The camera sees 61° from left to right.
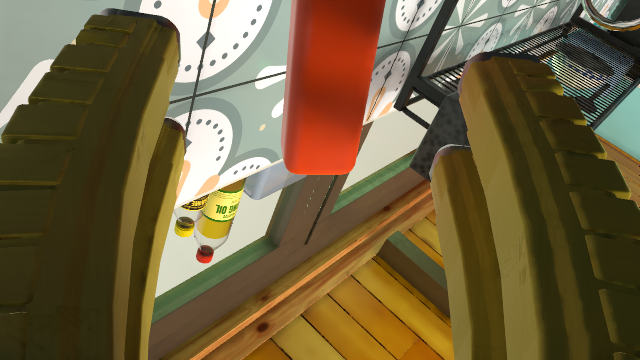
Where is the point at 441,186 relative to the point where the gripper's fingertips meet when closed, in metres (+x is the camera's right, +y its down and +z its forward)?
(0.034, 0.019, 0.003)

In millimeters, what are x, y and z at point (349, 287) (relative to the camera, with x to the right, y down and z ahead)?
(103, 376, 1892)

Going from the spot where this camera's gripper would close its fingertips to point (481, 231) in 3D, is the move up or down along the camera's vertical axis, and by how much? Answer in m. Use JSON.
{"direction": "down", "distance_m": 0.030}

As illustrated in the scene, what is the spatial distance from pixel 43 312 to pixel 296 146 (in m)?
0.106

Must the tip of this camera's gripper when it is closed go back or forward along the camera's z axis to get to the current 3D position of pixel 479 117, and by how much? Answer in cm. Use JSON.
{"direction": "back", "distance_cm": 2.3}

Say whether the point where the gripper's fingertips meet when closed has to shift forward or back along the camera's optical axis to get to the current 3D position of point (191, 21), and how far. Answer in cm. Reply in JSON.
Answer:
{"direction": "forward", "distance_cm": 41.7}

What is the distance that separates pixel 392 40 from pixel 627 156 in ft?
10.847

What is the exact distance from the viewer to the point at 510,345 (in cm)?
8.5

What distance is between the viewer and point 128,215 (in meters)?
0.089

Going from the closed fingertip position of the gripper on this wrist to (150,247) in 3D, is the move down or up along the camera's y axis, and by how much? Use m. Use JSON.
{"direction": "down", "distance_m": 0.032}

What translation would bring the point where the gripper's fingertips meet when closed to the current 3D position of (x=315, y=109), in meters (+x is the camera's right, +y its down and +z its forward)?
(-0.001, -0.003, 0.012)

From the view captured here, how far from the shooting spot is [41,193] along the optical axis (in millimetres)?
81

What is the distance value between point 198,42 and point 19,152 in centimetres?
53.1

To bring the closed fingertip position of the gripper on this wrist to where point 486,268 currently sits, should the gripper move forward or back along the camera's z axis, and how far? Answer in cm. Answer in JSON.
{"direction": "back", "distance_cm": 2.4}

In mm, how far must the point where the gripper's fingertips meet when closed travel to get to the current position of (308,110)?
12

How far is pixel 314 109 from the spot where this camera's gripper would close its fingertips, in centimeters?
1.2

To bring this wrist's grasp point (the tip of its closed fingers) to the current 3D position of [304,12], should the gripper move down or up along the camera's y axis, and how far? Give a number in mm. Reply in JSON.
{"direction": "up", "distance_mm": 26}

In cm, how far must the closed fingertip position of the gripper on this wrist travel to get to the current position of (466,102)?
3.9

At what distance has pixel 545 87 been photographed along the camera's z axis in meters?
0.124

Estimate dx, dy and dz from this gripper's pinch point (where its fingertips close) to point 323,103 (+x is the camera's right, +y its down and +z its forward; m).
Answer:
(0.002, -0.005, 0.011)
